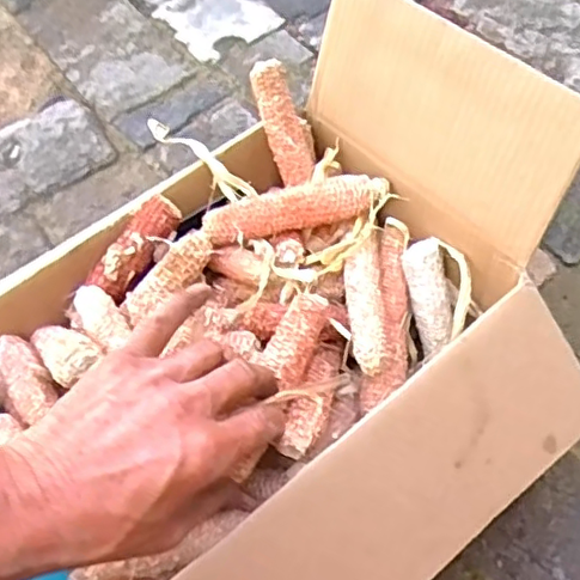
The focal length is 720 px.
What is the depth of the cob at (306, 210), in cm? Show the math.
Edges: (201, 230), (388, 187)
Actual size ≈ 14.0 cm
Apparent size = √((388 - 201)² + (230 - 187)²) = 192 px
Depth = focal length · actual size / apparent size = 720 · 14.0 / 192 = 52.5 cm
